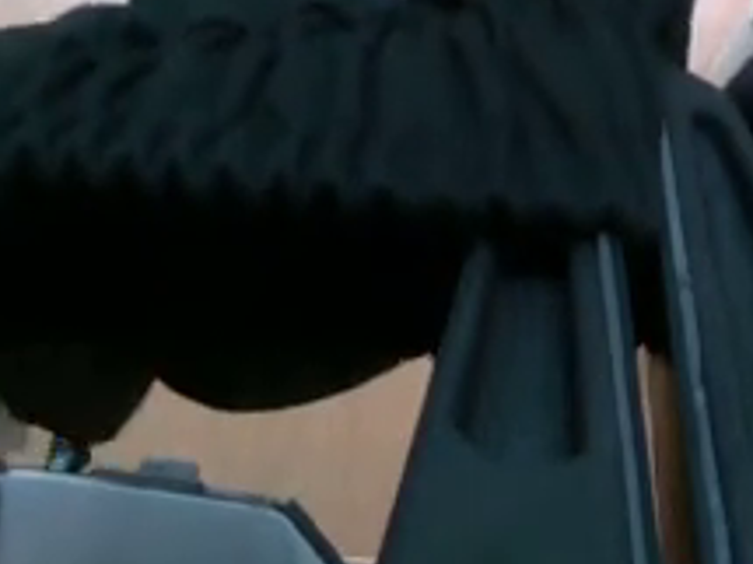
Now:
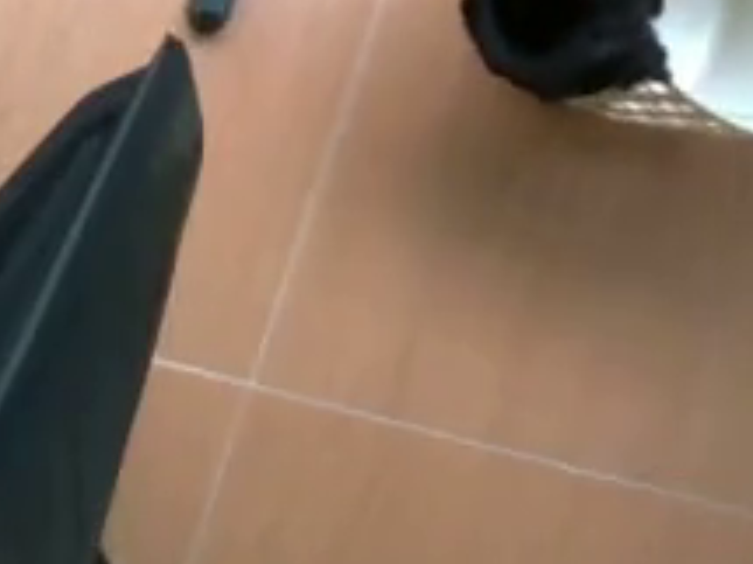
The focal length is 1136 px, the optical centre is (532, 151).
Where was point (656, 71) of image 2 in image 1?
out of view
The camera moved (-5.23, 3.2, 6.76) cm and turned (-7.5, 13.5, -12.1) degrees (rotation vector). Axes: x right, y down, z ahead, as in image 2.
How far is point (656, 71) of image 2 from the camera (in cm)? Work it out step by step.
In image 1: out of view, so can't triangulate
Estimated depth ≈ 99.4 cm
